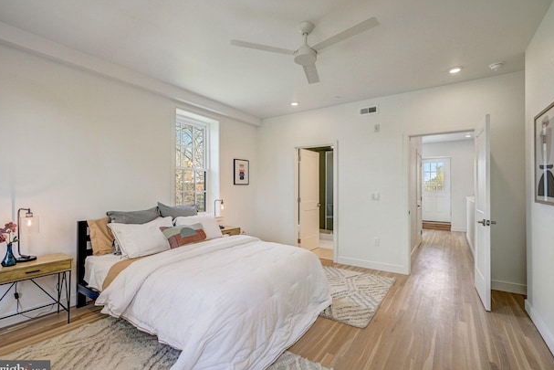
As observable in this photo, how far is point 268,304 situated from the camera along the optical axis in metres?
2.00

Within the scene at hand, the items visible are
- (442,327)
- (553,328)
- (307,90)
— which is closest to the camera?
(553,328)

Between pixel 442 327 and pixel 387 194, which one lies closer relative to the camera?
pixel 442 327

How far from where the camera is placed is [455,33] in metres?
2.48

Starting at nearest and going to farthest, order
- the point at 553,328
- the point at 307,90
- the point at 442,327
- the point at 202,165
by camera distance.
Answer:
the point at 553,328 → the point at 442,327 → the point at 307,90 → the point at 202,165

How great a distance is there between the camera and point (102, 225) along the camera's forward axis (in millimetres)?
2992

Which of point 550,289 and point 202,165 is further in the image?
point 202,165

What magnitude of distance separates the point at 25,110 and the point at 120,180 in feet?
3.63

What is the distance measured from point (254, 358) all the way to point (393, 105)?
3873 millimetres

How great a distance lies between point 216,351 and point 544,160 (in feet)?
9.62

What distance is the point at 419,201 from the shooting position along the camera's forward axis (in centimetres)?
595

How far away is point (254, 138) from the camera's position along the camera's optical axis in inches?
218

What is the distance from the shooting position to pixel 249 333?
1.79m

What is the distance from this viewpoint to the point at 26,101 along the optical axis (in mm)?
2646

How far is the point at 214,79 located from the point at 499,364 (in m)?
4.03

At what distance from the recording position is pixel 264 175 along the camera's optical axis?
18.1 feet

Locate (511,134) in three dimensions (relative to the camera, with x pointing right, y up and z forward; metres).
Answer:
(2.94, 0.63, 3.30)

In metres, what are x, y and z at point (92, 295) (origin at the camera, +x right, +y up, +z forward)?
(-1.82, -1.09, 2.63)

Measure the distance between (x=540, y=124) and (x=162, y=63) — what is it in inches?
150

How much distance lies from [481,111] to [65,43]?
4913 mm

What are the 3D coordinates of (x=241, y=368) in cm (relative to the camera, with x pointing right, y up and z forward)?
(-23, -116, 168)

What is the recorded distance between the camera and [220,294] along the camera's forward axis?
1.79 metres

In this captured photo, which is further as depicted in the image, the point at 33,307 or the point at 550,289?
the point at 33,307
